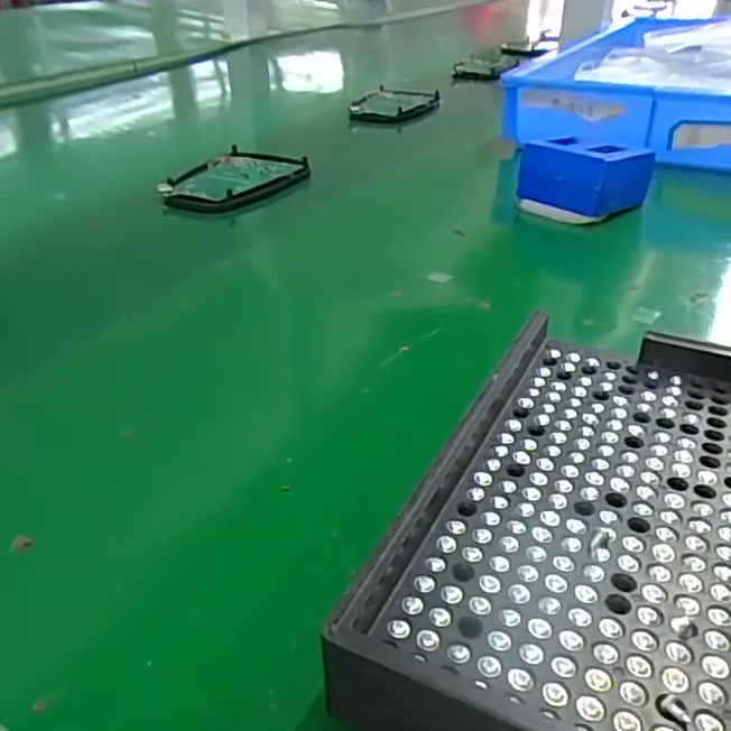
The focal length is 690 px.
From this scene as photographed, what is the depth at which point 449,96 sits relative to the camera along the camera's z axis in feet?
2.46

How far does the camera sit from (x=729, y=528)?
0.15 m

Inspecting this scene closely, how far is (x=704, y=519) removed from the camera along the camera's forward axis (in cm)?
15.4

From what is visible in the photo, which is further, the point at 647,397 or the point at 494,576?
the point at 647,397

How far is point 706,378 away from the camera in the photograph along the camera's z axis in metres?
0.20

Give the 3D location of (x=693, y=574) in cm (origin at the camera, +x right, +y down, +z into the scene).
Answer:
(6.7, 4.3, 14.1)

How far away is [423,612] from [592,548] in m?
0.04

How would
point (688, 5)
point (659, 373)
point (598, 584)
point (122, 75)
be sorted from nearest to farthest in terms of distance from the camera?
point (598, 584) → point (659, 373) → point (122, 75) → point (688, 5)

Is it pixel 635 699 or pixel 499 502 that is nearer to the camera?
pixel 635 699

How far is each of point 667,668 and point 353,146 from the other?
530 millimetres

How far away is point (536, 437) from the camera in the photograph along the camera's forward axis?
181mm

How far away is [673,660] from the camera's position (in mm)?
125

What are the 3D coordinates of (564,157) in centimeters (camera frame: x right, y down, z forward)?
(10.0, -10.4, 34.7)

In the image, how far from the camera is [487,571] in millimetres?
143

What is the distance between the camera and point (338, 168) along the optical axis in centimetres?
61.7

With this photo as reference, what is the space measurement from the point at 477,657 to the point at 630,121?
1.309ft

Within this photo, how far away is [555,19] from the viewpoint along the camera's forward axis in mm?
1771

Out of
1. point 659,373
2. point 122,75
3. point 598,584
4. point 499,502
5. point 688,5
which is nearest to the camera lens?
point 598,584

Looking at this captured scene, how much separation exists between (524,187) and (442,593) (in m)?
0.28

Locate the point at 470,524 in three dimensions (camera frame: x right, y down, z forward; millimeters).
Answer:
(24, 36, 155)

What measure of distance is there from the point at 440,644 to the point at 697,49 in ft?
2.12

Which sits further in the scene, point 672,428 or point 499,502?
point 672,428

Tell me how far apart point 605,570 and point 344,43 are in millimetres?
1016
